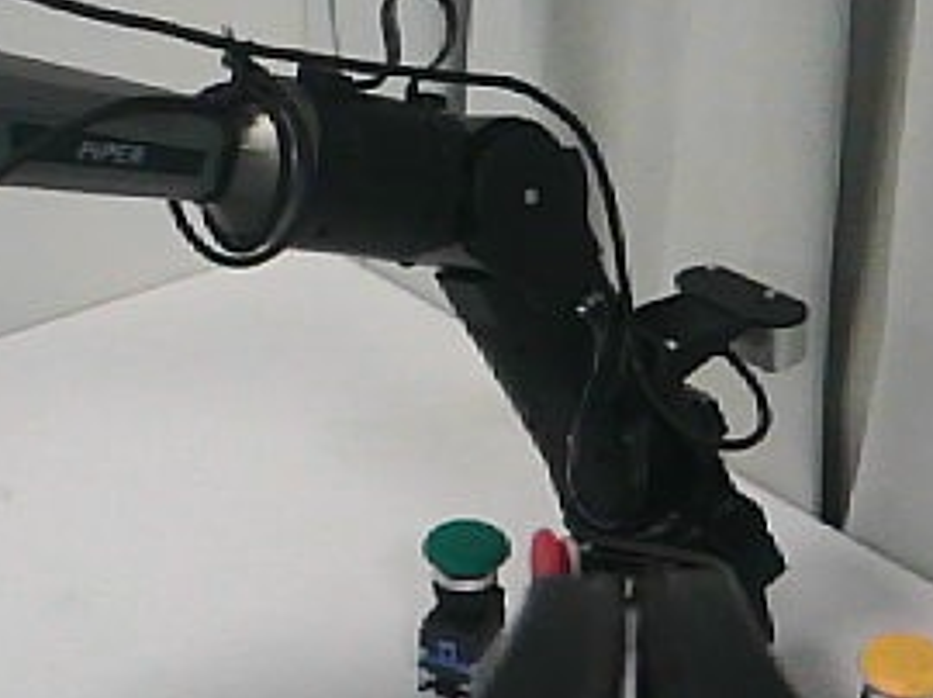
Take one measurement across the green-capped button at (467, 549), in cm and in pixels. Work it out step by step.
Physical size ≈ 3.8 cm
Opposite edges: (423, 549), (509, 549)
Size in pixels = 509 - 423 = 86 px
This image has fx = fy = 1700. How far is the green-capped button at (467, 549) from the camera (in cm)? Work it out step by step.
Distance = focal length · physical size / size in pixels = 1700 · 3.8 / 86 = 75.1 cm
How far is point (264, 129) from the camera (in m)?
0.507
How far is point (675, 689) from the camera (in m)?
0.095
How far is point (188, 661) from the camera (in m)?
0.784
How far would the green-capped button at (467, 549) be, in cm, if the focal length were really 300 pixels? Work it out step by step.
Distance = focal length · physical size / size in pixels = 300 · 3.8 / 86 = 13.3 cm
